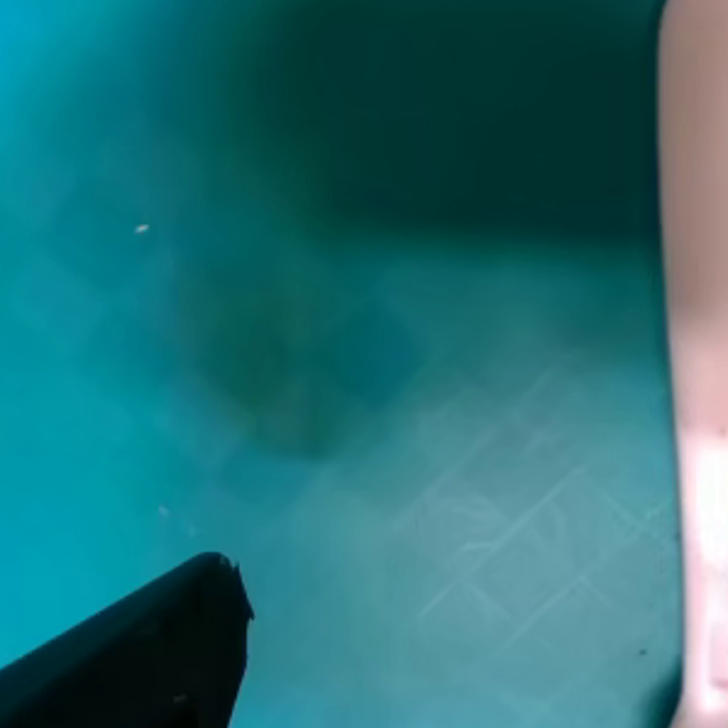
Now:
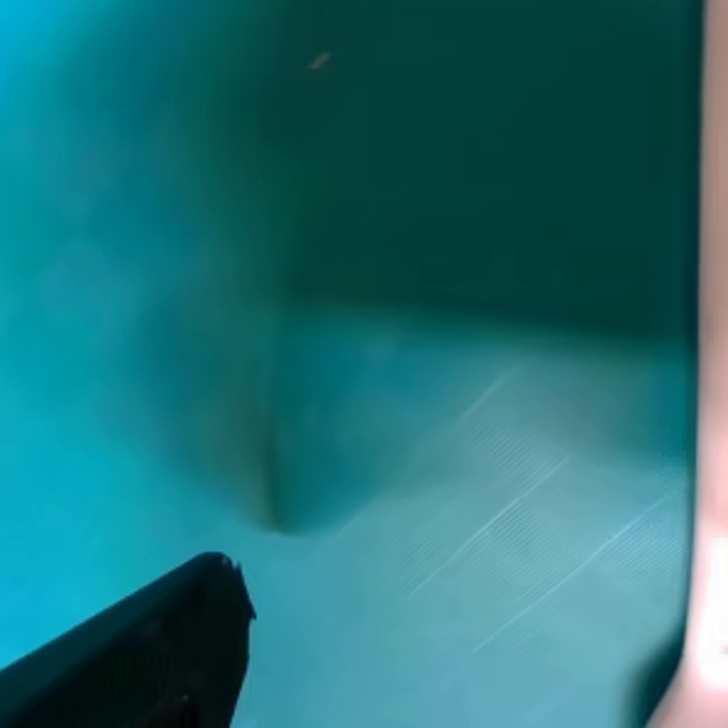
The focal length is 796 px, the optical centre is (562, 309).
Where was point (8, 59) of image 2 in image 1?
out of view
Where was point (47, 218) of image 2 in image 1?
out of view
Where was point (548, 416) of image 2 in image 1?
[366, 507]
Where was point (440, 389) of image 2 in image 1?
[274, 487]
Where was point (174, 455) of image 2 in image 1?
[53, 544]
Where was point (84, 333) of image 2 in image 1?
out of view
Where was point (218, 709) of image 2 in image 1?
on the gripper
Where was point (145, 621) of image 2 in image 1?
on the gripper
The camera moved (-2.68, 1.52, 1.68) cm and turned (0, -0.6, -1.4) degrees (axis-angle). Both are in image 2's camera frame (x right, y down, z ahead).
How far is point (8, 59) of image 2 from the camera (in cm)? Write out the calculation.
In image 1: out of view, so can't triangulate
Depth by eye: about 9.3 cm
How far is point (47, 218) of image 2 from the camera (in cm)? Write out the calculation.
In image 1: out of view, so can't triangulate
Depth by eye: about 9.8 cm
